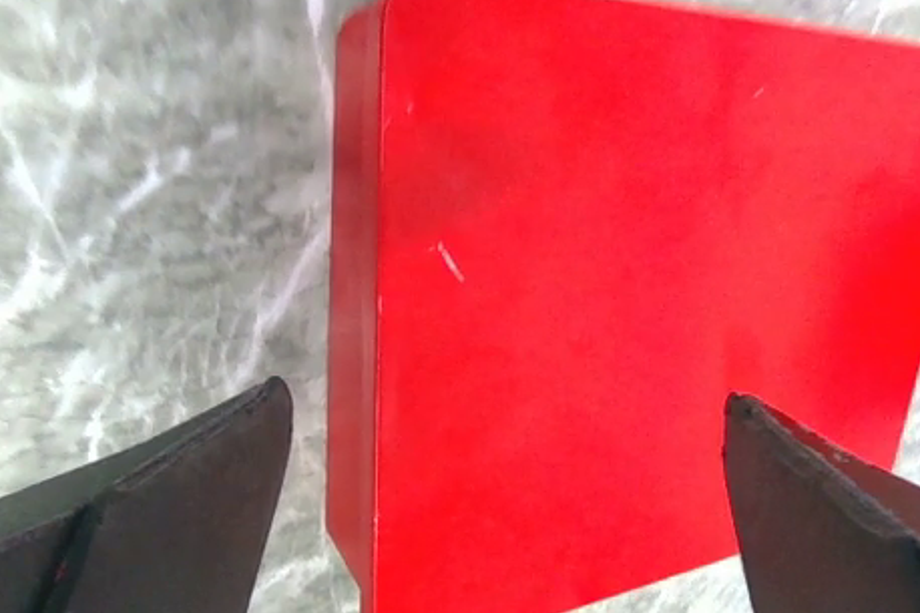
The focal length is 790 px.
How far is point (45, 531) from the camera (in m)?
0.08
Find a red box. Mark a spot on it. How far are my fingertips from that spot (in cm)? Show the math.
Where the fingertips would meet: pixel (504, 406), depth: about 14.9 cm
Red box: pixel (621, 212), depth: about 23.3 cm
Ahead = object depth - fingertip depth = 23.3 - 14.9 = 8.4 cm
Right of the fingertips: about 3.1 cm
Down from the fingertips: about -4.7 cm
Straight-line distance = sqrt(ahead^2 + right^2 + down^2) = sqrt(8.4^2 + 3.1^2 + (-4.7)^2) = 10.1 cm
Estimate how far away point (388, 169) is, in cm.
19.5
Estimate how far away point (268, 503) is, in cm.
13.9
